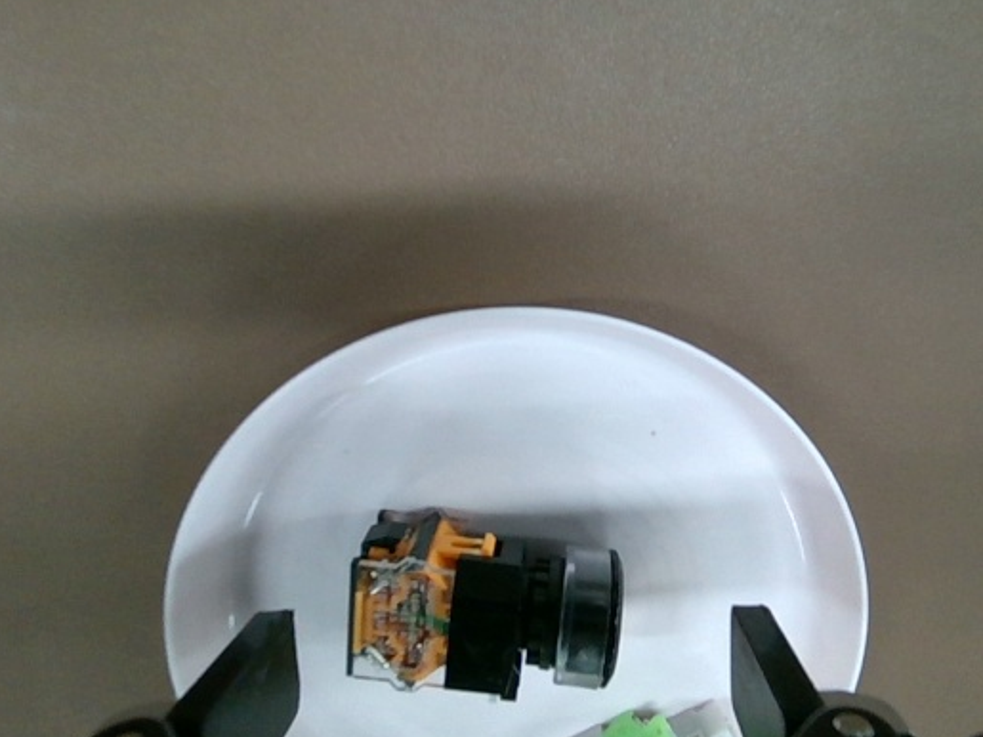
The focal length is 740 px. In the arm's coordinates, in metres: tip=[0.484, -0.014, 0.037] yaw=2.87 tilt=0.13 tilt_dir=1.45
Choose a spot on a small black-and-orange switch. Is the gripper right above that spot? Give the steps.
Small black-and-orange switch: at (483, 608)
Where the gripper would land: (515, 572)
Offset right in the picture ≈ -0.008 m
Offset up in the picture ≈ -0.006 m
Picture right, in the arm's axes = (cos(yaw), sin(yaw)) = (cos(2.87), sin(2.87)) = (-0.963, 0.268)
Picture up, in the arm's axes = (-sin(yaw), cos(yaw)) = (-0.268, -0.963)
Move = offset right × picture right + offset up × picture up = -0.008 × (-0.963, 0.268) + (-0.006) × (-0.268, -0.963) = (0.009, 0.004) m
Goal = tip + move = (0.484, -0.014) + (0.009, 0.004) = (0.493, -0.010) m
Distance to move = √(0.009² + 0.004²) = 0.010 m
Lined up (within 0.02 m)? 0.010 < 0.02, so yes
